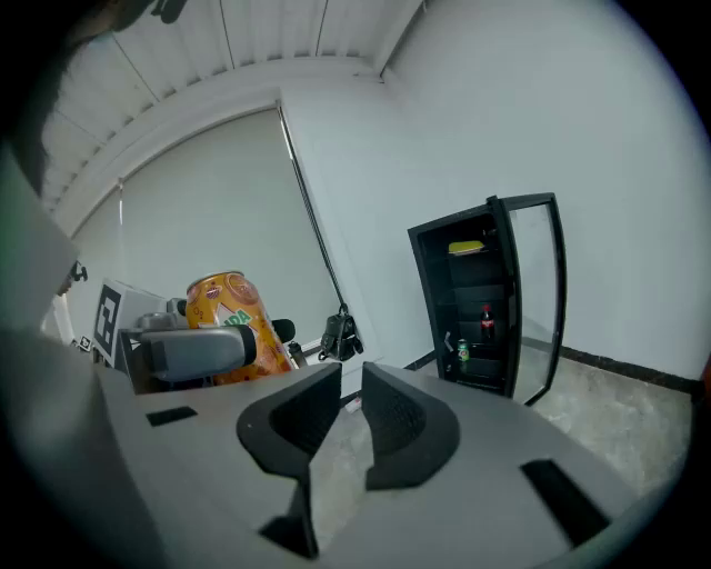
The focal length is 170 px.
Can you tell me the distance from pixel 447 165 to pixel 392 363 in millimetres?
1600

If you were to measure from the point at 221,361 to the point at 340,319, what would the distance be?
114.3 centimetres

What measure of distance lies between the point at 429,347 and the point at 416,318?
306 mm

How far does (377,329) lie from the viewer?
1146 millimetres

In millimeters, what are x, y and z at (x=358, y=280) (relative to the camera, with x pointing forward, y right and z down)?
(1090, 13, -16)

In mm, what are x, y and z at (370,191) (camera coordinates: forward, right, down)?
(1058, 96, -622)

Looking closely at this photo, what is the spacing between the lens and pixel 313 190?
991mm

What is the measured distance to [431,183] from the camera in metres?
1.164

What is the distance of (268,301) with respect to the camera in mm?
1179

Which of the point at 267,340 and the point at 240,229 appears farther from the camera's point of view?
the point at 240,229

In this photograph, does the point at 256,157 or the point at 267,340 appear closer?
the point at 267,340

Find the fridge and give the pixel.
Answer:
[481, 300]

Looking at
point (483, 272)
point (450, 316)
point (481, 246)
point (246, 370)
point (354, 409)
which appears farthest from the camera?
point (354, 409)

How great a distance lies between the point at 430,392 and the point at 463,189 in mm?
1441

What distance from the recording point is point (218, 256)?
105.7cm

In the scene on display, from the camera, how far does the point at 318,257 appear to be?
1252 millimetres

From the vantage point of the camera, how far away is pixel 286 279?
120.4 centimetres

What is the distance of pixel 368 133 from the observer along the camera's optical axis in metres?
1.020
